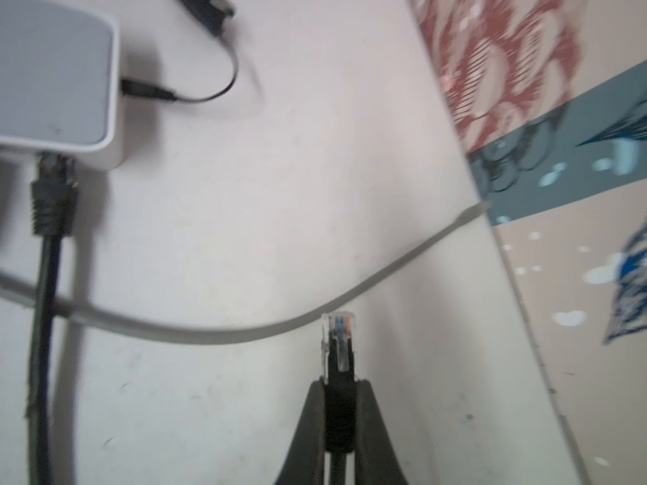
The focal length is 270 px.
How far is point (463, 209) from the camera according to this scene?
0.27 m

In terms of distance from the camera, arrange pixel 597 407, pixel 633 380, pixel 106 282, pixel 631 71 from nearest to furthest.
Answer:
pixel 106 282 → pixel 631 71 → pixel 633 380 → pixel 597 407

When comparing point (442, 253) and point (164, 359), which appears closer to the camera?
point (164, 359)

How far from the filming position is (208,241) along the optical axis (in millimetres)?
163

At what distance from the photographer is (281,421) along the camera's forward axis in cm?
16.3

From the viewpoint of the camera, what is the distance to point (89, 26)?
0.14 metres

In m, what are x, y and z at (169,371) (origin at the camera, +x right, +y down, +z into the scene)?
(-0.078, 0.061, 0.145)

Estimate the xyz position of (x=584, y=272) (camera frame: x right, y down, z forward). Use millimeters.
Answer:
(268, 28, 263)

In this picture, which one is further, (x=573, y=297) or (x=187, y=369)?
(x=573, y=297)

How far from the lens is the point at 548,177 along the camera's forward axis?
26.5 cm

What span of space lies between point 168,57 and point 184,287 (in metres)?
0.13

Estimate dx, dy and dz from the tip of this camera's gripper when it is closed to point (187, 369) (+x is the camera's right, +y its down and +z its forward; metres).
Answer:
(-0.075, 0.013, 0.053)

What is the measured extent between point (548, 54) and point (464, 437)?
1.087 feet

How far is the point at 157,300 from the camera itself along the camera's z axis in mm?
148

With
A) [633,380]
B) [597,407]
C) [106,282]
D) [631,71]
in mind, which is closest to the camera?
[106,282]

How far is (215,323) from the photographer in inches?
6.18

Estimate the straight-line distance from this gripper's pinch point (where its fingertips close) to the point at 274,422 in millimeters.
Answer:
88

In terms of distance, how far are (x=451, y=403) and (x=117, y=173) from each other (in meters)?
0.27

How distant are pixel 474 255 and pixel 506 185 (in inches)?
3.97

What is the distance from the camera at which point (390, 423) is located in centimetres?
19.2

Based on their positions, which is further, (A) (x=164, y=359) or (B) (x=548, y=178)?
(B) (x=548, y=178)

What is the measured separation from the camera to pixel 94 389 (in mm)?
132

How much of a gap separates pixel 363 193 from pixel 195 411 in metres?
0.17

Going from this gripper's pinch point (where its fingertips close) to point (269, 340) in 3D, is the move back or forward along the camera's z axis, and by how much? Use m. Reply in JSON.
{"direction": "forward", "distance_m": 0.073}

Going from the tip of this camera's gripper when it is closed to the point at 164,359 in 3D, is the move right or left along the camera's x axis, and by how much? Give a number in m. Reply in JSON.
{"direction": "left", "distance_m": 0.085}

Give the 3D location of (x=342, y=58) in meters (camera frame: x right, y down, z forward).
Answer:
(0.017, -0.149, 0.232)

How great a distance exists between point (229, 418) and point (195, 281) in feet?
0.24
